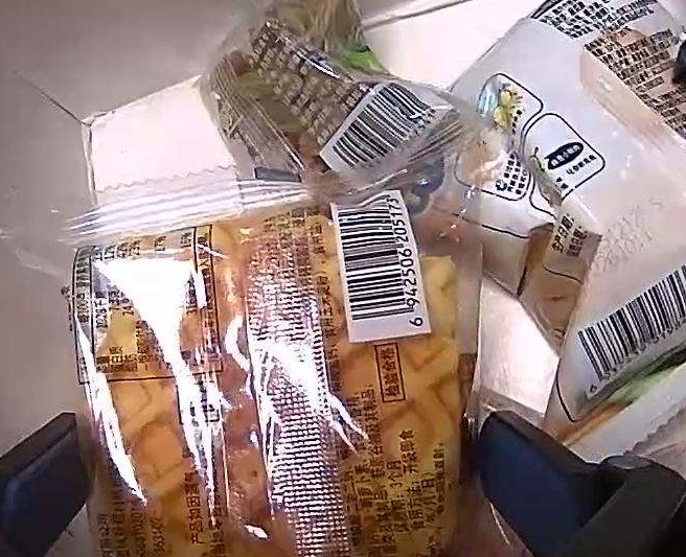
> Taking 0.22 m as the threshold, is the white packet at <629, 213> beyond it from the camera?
nope
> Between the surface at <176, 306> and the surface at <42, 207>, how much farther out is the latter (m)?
0.057
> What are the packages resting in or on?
They are on a pale, whitish surface that looks like the inside of a bin or box.
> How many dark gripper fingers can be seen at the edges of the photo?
There are two dark gripper fingers, one on each side.
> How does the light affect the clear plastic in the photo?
It causes bright, glaring reflections.
